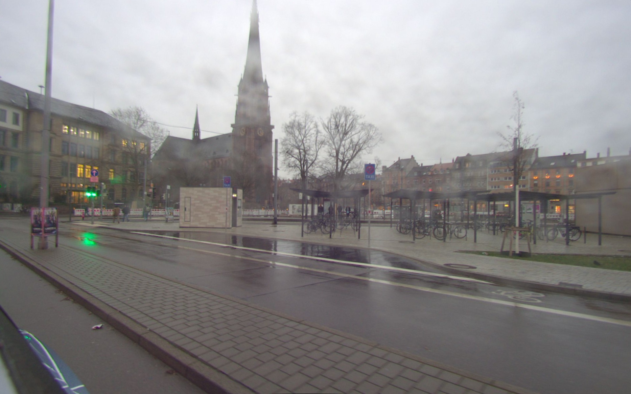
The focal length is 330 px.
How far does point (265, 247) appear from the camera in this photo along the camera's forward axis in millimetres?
12966

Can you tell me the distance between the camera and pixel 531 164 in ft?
36.4

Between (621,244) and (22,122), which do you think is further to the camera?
(22,122)

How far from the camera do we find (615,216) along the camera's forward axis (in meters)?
20.9

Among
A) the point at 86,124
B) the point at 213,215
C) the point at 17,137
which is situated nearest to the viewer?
the point at 213,215

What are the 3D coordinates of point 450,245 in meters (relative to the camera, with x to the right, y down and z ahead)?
(6.45, 2.25, 15.17)

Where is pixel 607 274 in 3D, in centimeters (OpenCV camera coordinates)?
(709, 182, 783)

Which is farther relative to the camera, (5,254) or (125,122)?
(125,122)

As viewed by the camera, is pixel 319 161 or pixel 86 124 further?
pixel 86 124

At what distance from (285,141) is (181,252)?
153 feet

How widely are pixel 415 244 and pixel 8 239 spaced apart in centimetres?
1744

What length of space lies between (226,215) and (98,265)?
15.4 meters

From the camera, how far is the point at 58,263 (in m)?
7.69

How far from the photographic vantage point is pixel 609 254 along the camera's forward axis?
516 inches

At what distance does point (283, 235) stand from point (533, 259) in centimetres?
1164

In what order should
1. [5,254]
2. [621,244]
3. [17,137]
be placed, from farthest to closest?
[17,137] → [621,244] → [5,254]

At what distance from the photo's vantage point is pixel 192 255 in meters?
22.7

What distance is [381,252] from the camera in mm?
11650

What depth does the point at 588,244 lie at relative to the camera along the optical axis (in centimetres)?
1596

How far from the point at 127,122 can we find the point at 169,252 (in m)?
65.5

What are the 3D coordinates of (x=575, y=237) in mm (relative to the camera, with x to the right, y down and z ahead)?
(14169, 2144, 17520)

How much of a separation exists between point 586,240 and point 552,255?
723 centimetres

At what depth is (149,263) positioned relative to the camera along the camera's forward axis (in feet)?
128
